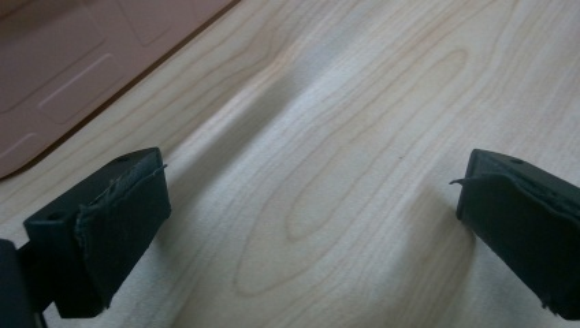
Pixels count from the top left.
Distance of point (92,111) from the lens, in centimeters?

approximately 10.4 centimeters

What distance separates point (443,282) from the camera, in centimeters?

approximately 8.7 centimeters

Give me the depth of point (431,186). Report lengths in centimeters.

approximately 9.8 centimeters

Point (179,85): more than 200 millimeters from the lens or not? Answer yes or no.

no

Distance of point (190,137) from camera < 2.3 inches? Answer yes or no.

no

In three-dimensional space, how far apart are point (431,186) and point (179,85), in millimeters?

approximately 98 millimeters

